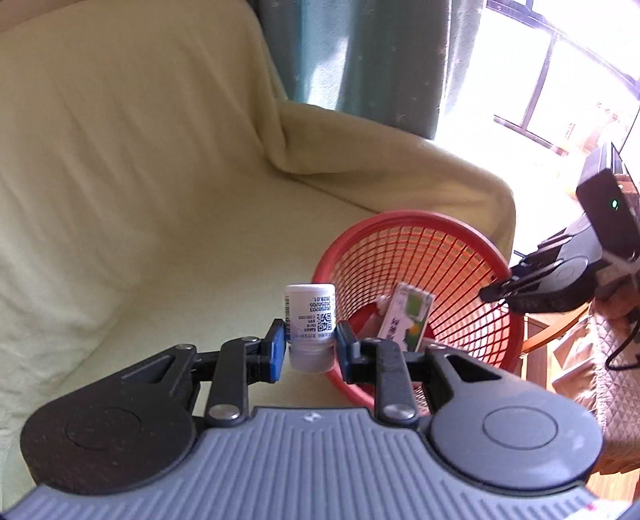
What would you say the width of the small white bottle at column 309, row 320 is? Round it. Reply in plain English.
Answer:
The physical width of the small white bottle at column 309, row 320 comes out to 2cm.
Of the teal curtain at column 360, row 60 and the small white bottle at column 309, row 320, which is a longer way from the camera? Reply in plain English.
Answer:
Comparing the teal curtain at column 360, row 60 with the small white bottle at column 309, row 320, the object at greater depth is the teal curtain.
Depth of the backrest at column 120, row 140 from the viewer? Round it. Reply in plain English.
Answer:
The camera sees the backrest at column 120, row 140 at a depth of 29cm.
